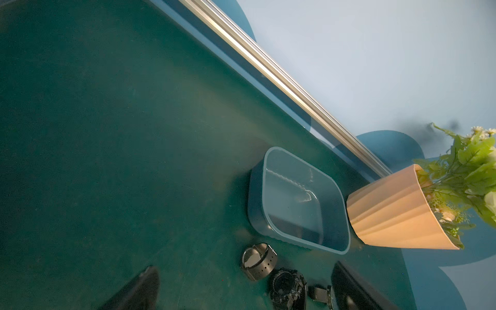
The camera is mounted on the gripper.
Prompt: How far forward is the blue-grey storage box at x=297, y=209, measured from the fingertips along where the gripper points? (in mm)
Response: 238 mm

Prompt: What direction, left or right, puts the gripper in line with the blue-grey storage box at x=297, y=209?
Response: right

